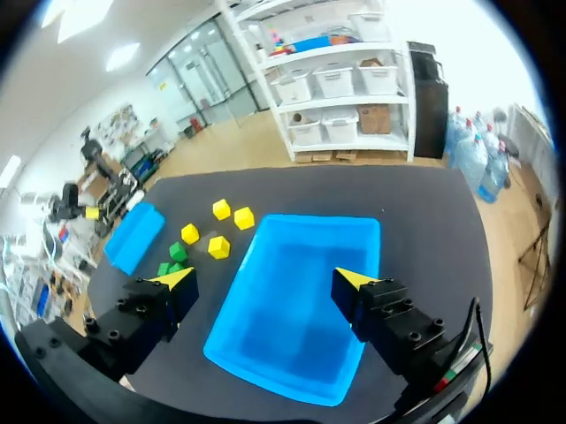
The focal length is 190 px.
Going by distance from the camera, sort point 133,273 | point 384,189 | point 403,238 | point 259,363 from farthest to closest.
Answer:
point 133,273 > point 384,189 > point 403,238 > point 259,363

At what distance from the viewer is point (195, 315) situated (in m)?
0.283

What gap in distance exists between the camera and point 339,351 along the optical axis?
181 millimetres

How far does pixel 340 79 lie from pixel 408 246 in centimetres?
124.8

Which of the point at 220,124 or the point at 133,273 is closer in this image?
the point at 133,273

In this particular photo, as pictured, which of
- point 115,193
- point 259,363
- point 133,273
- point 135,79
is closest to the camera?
point 259,363

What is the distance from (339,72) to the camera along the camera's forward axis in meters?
0.977

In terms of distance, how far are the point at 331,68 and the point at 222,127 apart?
276.4 centimetres

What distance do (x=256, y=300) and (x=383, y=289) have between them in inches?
9.41

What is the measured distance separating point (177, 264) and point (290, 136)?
1.615 meters

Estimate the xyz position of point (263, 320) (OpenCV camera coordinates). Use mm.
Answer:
(-14, 173, 246)

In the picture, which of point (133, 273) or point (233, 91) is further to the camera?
point (233, 91)

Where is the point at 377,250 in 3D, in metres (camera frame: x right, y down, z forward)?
(0.127, 0.053, 0.196)

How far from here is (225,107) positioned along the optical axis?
11.123 feet

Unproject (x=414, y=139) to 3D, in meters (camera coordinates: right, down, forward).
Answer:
(1.113, -0.528, 1.082)

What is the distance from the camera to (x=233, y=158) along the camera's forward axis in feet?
7.424

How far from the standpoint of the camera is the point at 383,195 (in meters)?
0.320

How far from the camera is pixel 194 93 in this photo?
330.7cm

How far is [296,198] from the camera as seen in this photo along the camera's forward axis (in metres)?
0.398

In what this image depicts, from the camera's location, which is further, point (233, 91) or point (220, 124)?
point (220, 124)

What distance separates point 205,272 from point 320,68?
1.609m

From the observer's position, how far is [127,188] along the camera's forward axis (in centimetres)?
243.7

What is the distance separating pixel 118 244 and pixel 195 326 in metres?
0.464
